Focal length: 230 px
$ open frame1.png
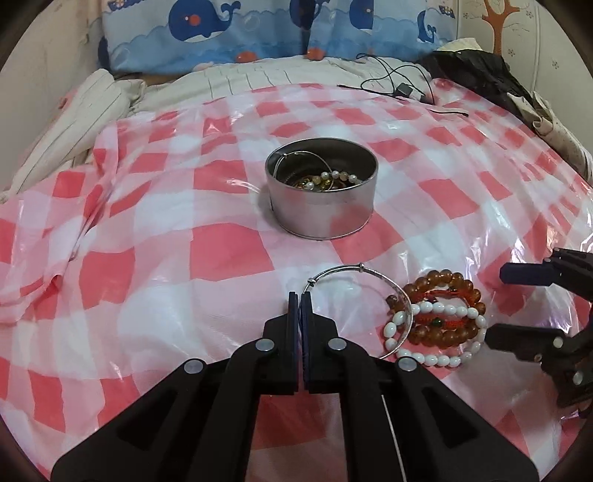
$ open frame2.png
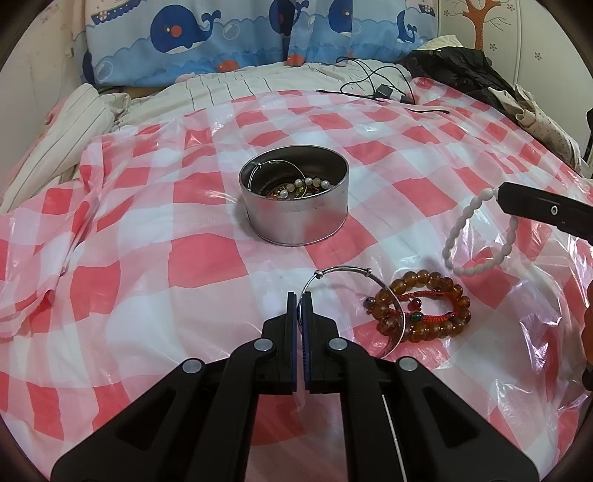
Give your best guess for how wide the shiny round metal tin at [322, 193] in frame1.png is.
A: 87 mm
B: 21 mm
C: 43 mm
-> A
